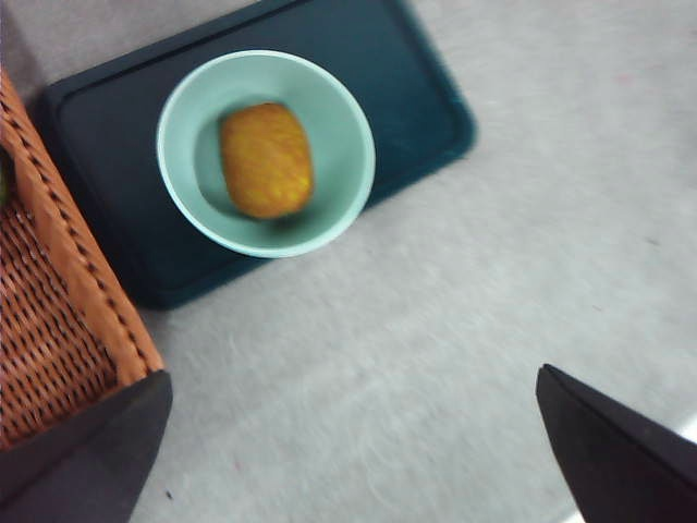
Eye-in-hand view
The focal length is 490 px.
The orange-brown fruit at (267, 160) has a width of 5.4 centimeters.
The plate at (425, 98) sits 37.3 centimeters from the camera.
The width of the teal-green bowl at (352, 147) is 12.7 centimeters.
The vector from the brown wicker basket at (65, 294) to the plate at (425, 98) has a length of 27.8 centimeters.
